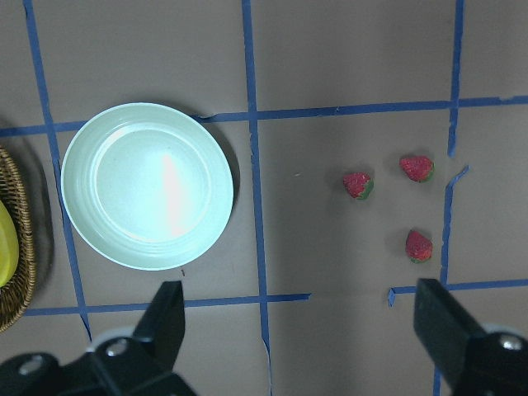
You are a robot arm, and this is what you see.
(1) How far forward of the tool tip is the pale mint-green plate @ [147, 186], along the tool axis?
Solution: 30.6 centimeters.
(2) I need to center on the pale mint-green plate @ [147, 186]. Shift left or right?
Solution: Left.
